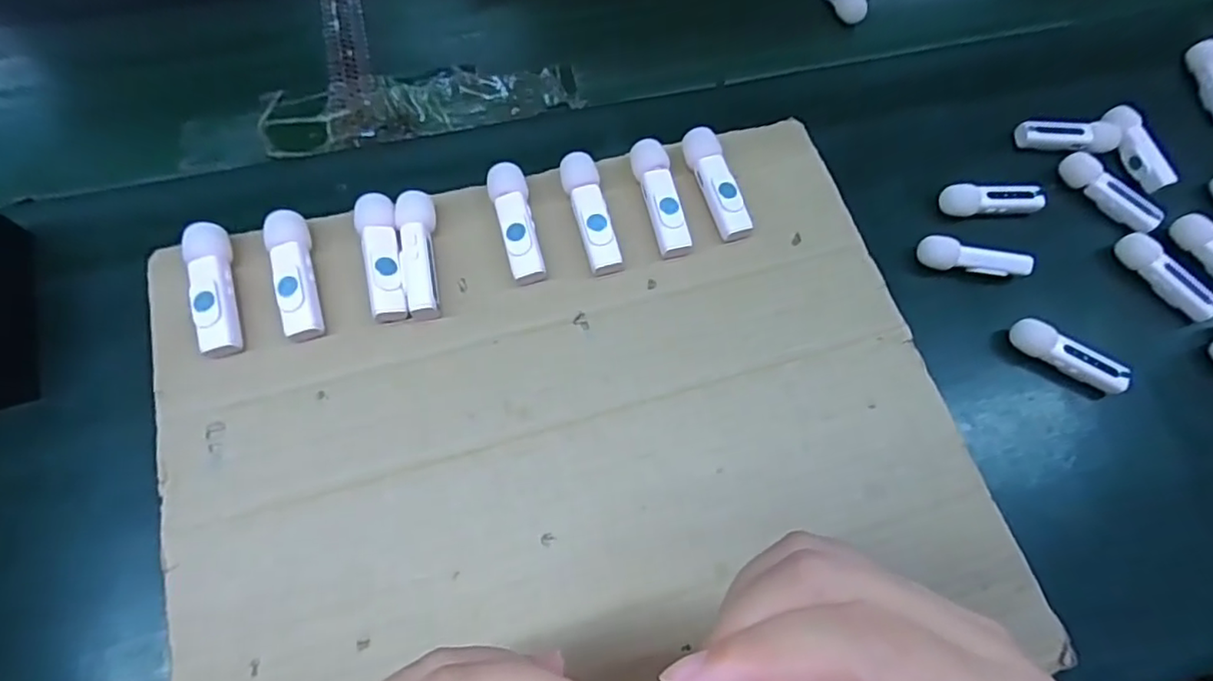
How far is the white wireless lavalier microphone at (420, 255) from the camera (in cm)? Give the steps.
Edge pixels: (414, 190), (419, 320)
Actual size across the line of sight ≈ 6.3 cm
Apparent size = √((419 - 414)² + (320 - 190)²) = 130 px
Focal length ≈ 610 px
Depth = focal length · actual size / apparent size = 610 · 6.3 / 130 = 29.6 cm
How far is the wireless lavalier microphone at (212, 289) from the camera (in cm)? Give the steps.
Edge pixels: (203, 221), (219, 357)
Actual size across the line of sight ≈ 6.3 cm
Apparent size = √((219 - 203)² + (357 - 221)²) = 137 px
Depth = focal length · actual size / apparent size = 610 · 6.3 / 137 = 28.1 cm
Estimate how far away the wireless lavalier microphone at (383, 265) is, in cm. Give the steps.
Edge pixels: (371, 193), (387, 322)
Actual size across the line of sight ≈ 6.3 cm
Apparent size = √((387 - 371)² + (322 - 193)²) = 130 px
Depth = focal length · actual size / apparent size = 610 · 6.3 / 130 = 29.6 cm
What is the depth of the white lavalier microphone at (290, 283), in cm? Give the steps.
Edge pixels: (281, 209), (308, 339)
Actual size across the line of sight ≈ 6.3 cm
Apparent size = √((308 - 281)² + (339 - 209)²) = 133 px
Depth = focal length · actual size / apparent size = 610 · 6.3 / 133 = 28.9 cm
